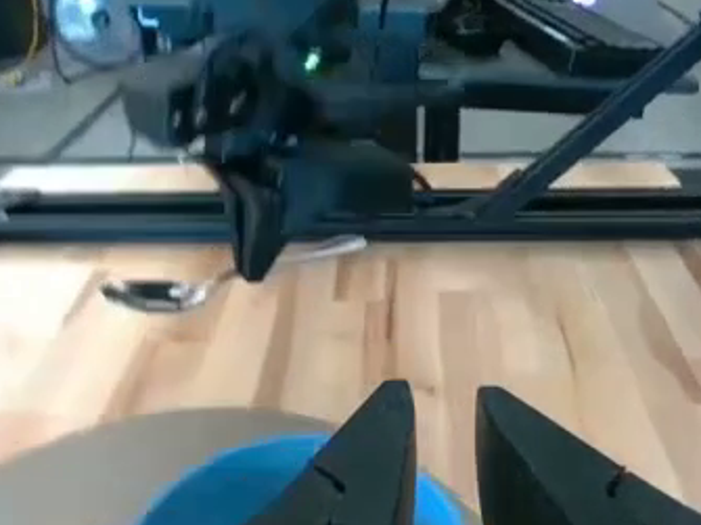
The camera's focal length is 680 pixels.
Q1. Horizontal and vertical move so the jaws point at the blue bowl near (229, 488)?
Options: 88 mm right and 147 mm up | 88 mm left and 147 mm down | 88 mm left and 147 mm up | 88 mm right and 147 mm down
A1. 88 mm left and 147 mm down

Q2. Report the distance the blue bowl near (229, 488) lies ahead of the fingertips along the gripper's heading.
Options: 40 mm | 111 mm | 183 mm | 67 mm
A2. 183 mm

